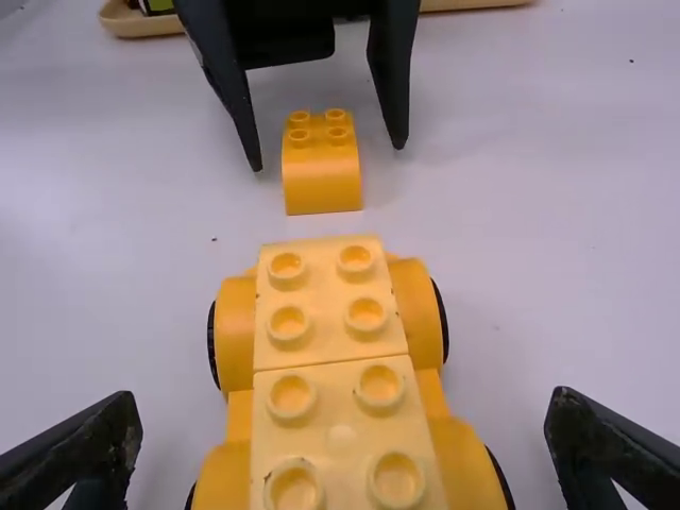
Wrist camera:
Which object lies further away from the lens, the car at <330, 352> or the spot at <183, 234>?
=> the spot at <183, 234>
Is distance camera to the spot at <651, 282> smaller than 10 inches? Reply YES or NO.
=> YES
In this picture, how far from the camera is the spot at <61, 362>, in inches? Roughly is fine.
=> 5 inches
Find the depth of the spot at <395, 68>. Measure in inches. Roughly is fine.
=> 7 inches
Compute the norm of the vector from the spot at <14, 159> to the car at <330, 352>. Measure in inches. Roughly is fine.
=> 9 inches
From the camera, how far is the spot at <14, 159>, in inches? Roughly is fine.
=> 9 inches
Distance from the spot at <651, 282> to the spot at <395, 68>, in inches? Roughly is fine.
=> 5 inches
